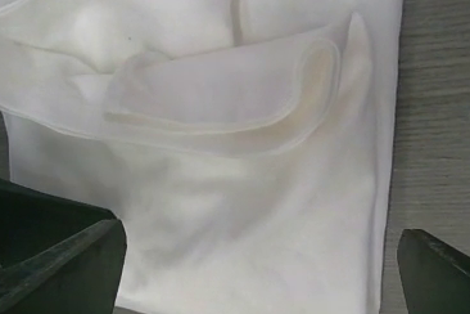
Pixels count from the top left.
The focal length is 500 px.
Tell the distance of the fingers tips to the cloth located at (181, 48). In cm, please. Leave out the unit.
13.0
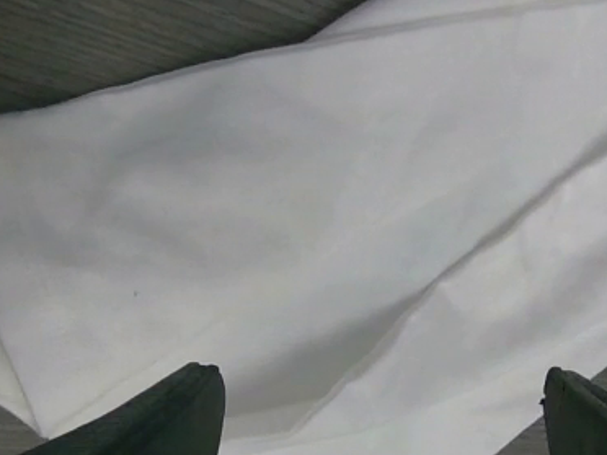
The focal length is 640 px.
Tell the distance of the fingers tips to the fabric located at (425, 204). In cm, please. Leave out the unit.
13.6
